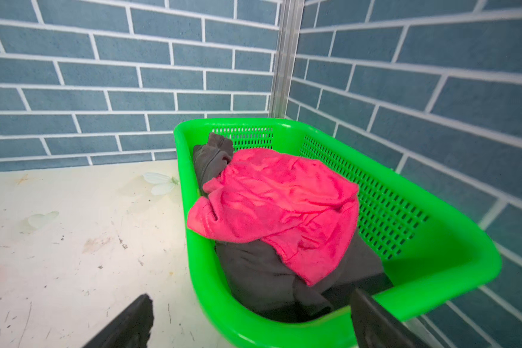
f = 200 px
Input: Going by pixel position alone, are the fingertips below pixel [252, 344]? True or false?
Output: False.
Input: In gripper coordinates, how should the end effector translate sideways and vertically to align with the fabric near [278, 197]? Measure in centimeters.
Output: 3.7 cm to the right; 2.5 cm down.
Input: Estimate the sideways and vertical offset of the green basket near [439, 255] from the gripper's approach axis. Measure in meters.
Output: 0.198 m to the right; 0.064 m down.
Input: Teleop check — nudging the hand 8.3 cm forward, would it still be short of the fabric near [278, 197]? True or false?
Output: True.
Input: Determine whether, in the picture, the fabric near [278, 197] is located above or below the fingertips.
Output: Above.
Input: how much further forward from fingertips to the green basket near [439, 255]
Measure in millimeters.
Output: 90 mm.
